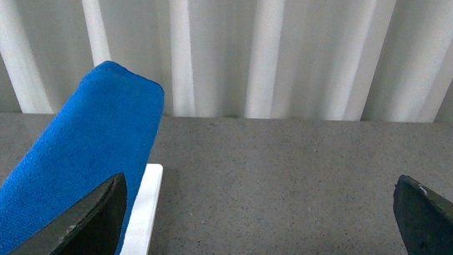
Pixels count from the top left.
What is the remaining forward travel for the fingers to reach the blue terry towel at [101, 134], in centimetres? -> 20
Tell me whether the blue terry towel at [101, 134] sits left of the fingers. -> Yes.
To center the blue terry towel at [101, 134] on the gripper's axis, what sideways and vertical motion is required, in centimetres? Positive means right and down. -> [-13, 11]
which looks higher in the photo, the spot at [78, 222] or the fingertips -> The fingertips.
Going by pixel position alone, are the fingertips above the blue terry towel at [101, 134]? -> No.
